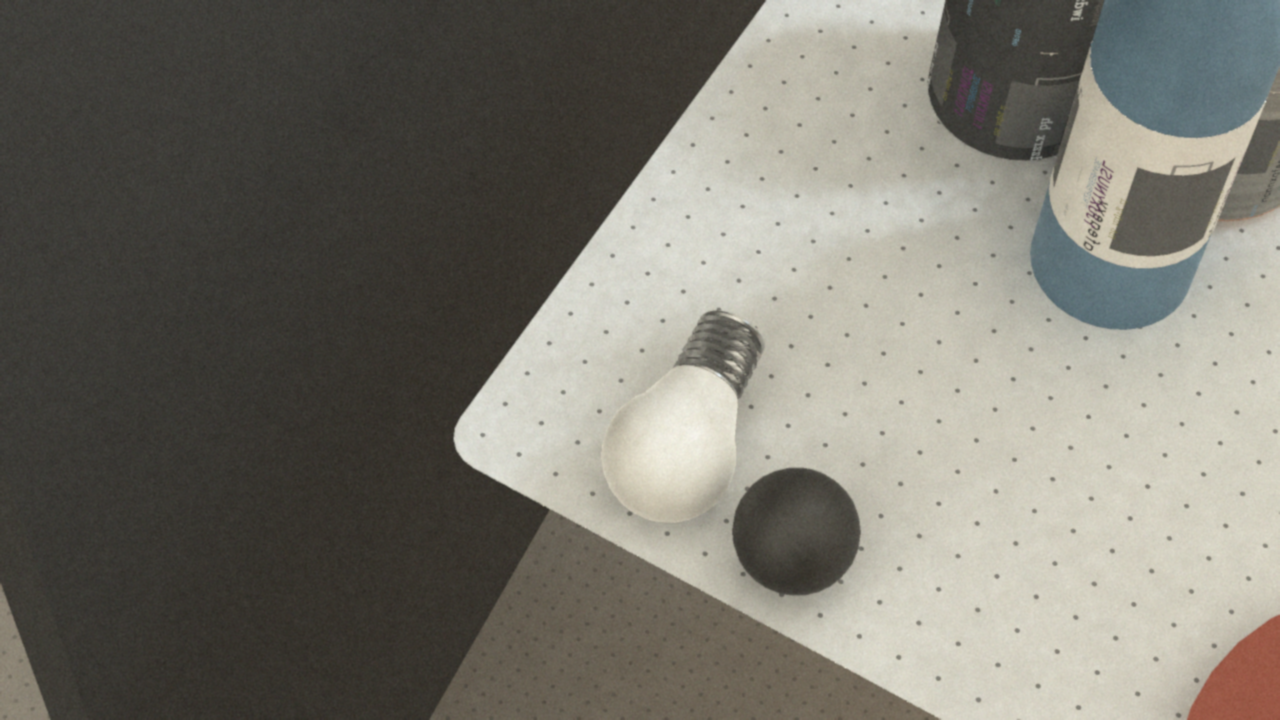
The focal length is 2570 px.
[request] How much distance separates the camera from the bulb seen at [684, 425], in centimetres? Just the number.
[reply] 84.8
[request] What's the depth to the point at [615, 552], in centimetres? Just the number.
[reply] 155.9
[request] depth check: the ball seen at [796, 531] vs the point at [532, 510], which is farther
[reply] point at [532, 510]
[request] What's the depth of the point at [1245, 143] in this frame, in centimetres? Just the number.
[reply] 85.4
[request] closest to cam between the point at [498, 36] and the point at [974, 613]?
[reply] point at [974, 613]
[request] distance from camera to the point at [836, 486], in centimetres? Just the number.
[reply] 84.8
